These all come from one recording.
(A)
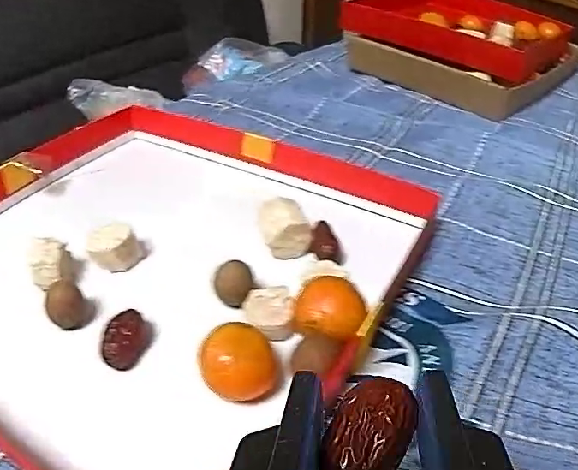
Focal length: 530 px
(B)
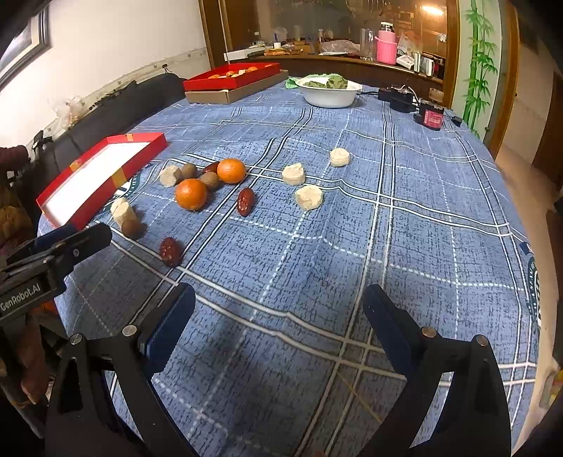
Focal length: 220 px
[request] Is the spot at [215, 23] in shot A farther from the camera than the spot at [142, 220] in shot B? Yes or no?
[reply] Yes
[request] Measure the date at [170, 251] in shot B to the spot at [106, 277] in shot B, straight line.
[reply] Approximately 8.6 centimeters
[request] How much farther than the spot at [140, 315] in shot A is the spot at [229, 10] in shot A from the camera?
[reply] Approximately 106.3 centimeters
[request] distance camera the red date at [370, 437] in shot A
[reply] Approximately 10.4 centimeters
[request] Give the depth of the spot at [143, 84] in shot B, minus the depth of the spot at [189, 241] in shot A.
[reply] 65.8 centimeters
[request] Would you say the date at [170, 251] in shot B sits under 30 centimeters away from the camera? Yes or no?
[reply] Yes
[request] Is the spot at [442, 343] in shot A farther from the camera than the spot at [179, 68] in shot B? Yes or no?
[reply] No
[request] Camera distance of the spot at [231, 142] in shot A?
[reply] Approximately 38.0 centimeters
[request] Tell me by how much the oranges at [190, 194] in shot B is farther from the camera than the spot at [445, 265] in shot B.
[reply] Approximately 5.6 centimeters
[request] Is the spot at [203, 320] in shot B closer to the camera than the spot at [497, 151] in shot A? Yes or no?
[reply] Yes
